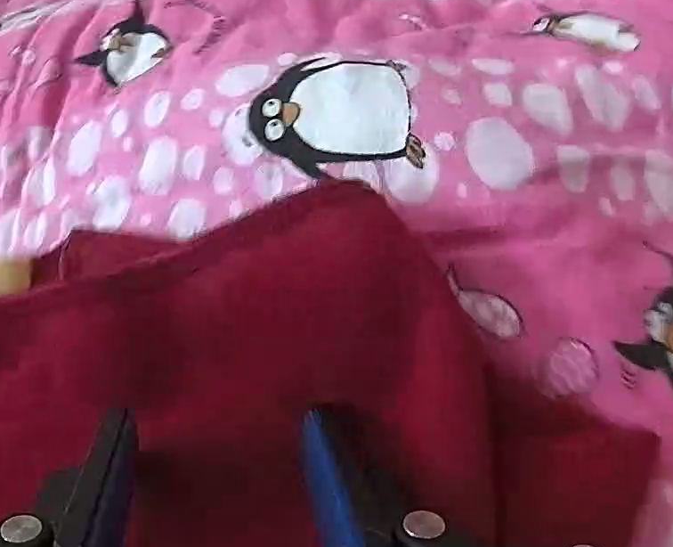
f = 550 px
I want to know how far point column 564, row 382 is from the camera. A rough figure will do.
Around 0.12 meters.
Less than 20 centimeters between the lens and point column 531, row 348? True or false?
True.
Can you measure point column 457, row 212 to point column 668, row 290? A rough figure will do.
Around 0.06 meters.
